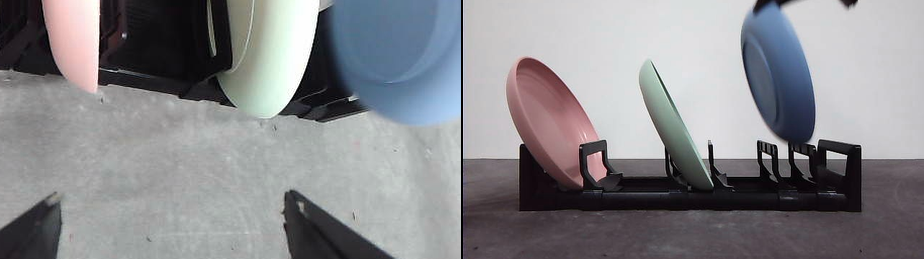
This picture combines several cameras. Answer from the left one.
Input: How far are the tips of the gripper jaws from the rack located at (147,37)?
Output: ~12.3 in
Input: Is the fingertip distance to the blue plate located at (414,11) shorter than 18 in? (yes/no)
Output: yes
